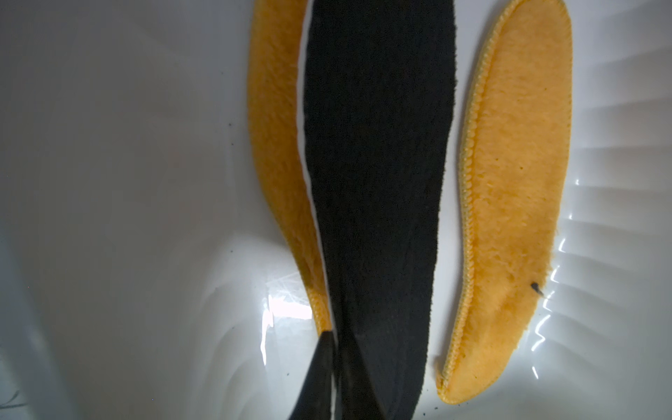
depth at the point at (564, 313) (millimetres): 168
distance the point at (489, 343) to the point at (355, 140) (millimetres): 155
depth to the point at (256, 170) (millimetres): 106
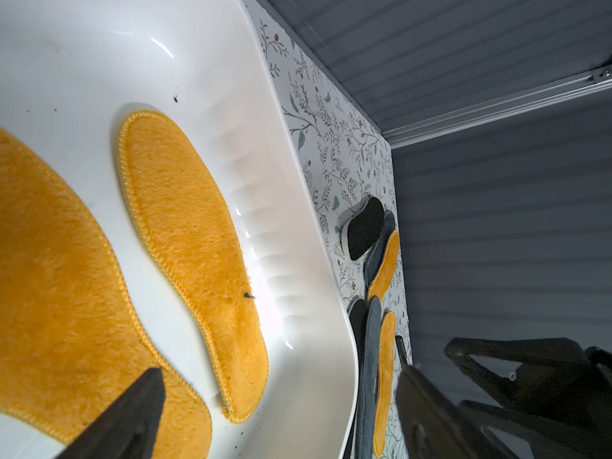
depth at the point at (25, 119) (millimetres): 126
distance the point at (384, 294) to the point at (203, 136) (millimetres): 506
depth to the point at (332, 108) (millimetres): 475
